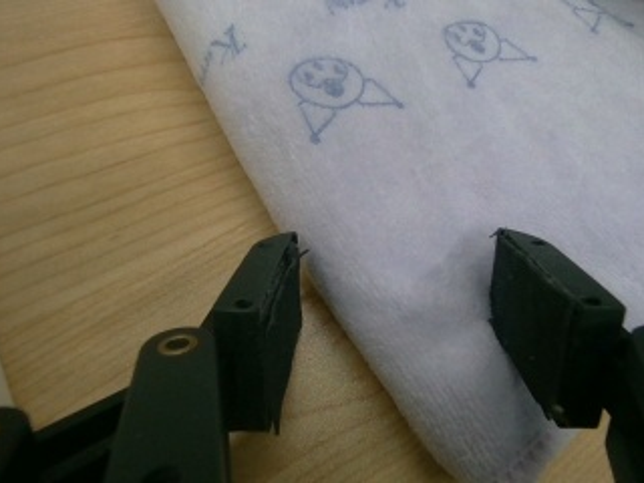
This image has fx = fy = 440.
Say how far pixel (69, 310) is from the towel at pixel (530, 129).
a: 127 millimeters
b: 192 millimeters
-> a
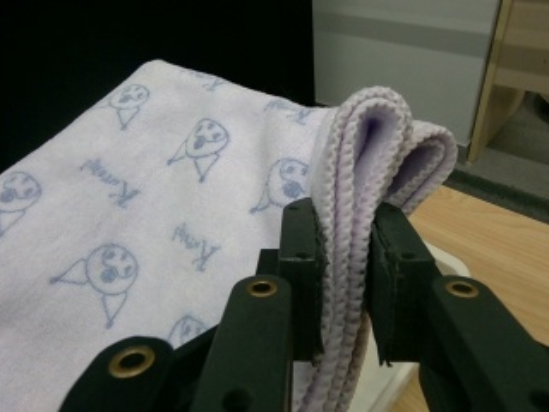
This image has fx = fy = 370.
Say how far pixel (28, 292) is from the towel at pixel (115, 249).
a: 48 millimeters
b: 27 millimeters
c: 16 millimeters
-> b
